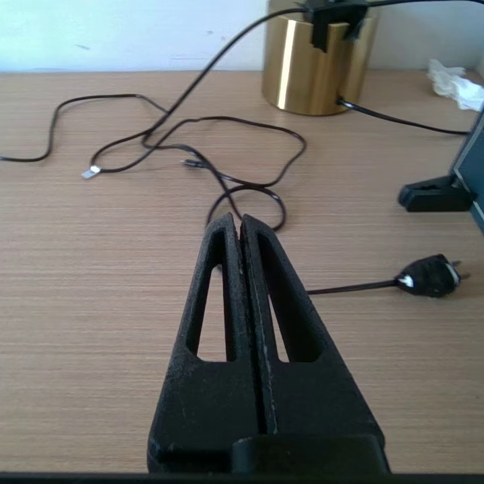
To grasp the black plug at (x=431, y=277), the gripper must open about 3 cm.
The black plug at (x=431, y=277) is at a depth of 34 cm.
